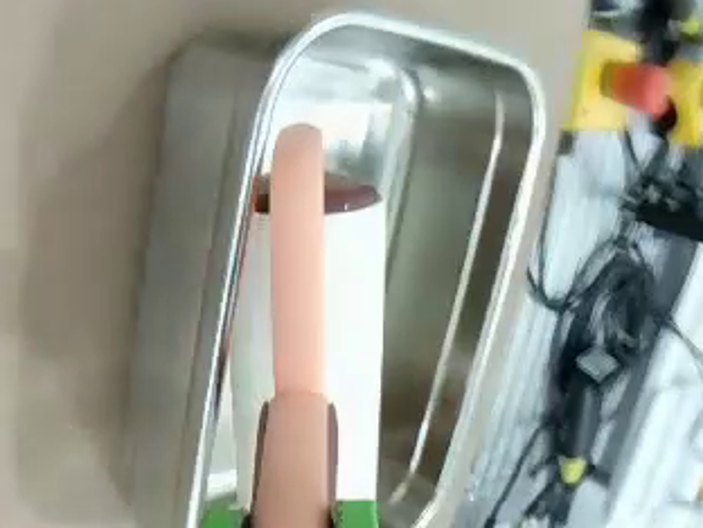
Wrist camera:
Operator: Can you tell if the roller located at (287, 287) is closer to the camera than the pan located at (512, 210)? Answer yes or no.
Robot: Yes
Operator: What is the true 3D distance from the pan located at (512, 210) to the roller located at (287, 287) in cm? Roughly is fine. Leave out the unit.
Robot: 13
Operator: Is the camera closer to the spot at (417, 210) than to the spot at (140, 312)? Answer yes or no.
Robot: No
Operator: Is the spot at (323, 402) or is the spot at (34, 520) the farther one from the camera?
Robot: spot at (34, 520)
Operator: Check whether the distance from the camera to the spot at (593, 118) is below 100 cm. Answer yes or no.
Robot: Yes
